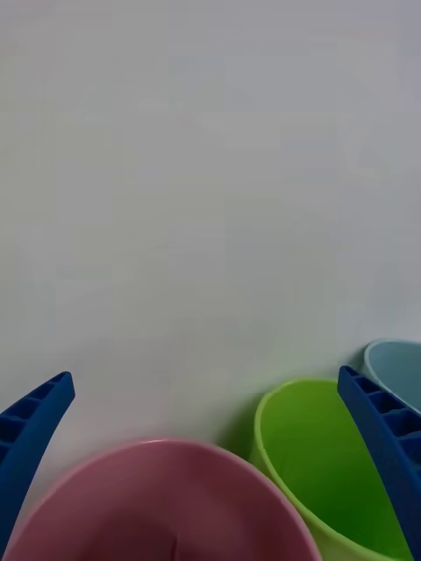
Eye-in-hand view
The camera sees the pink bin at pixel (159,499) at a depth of 0.25 metres.
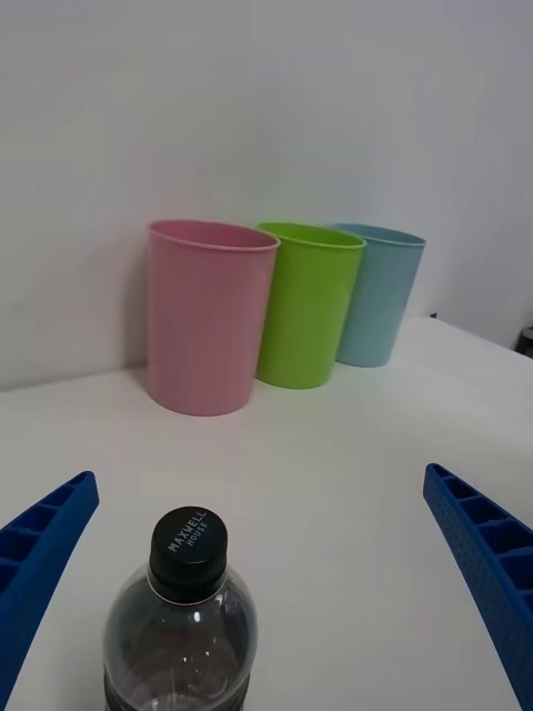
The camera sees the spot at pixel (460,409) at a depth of 0.67 metres.
